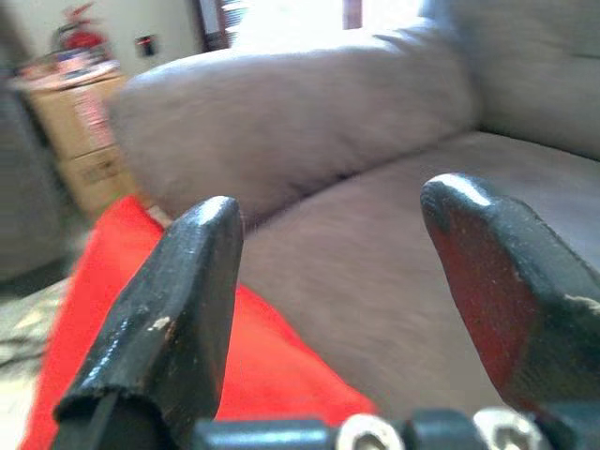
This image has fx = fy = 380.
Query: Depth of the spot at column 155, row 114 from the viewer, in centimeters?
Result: Close to 44.3 cm.
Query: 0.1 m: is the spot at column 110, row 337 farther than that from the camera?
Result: No
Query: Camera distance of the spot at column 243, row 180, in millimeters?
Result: Roughly 443 mm from the viewpoint.
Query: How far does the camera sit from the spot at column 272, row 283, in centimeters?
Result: I'd say 39.7 cm.
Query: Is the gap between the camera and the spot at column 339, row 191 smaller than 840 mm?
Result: Yes
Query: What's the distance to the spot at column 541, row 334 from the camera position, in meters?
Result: Close to 0.060 m.
